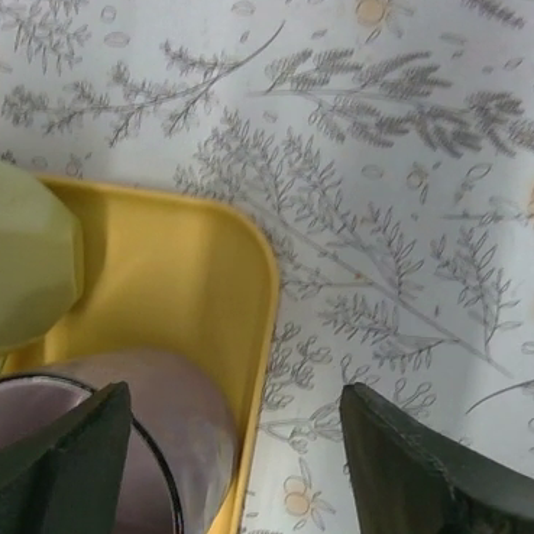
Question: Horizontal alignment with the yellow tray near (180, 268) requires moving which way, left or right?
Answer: The answer is left.

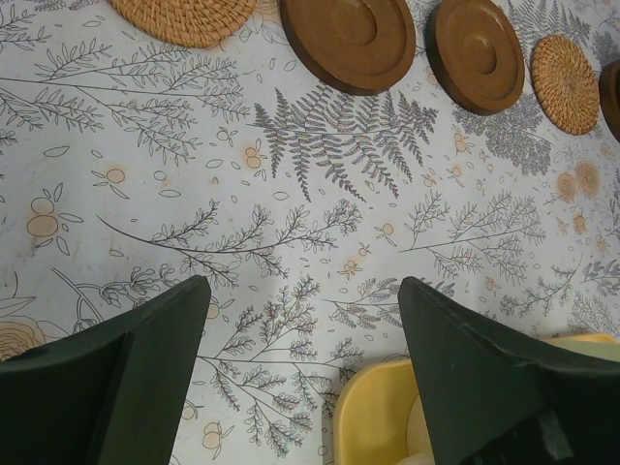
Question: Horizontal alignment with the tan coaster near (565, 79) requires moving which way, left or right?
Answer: The answer is right.

